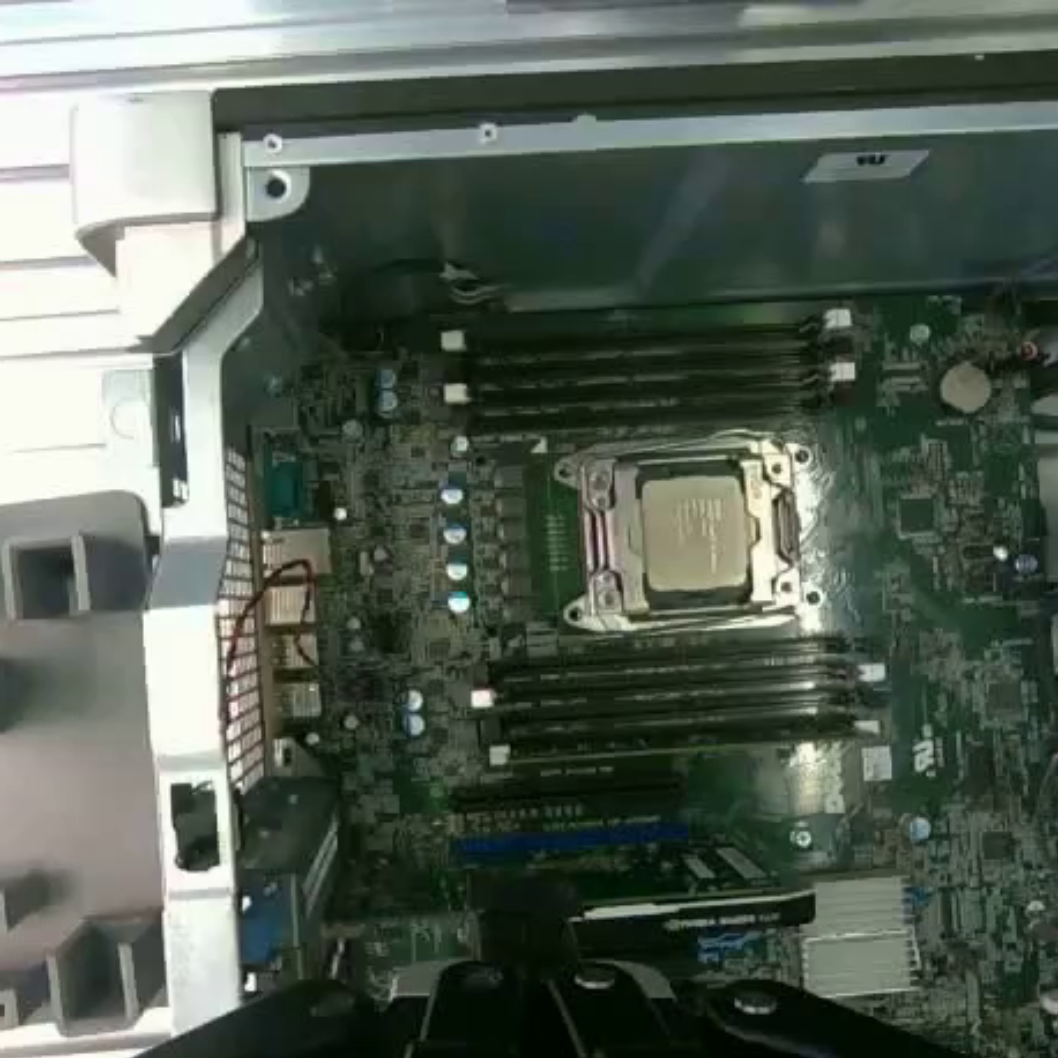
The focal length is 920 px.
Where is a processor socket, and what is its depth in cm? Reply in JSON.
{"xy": [689, 525], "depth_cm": 35.3}
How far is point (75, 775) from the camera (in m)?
0.36
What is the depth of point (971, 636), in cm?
36.1
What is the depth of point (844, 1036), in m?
0.10
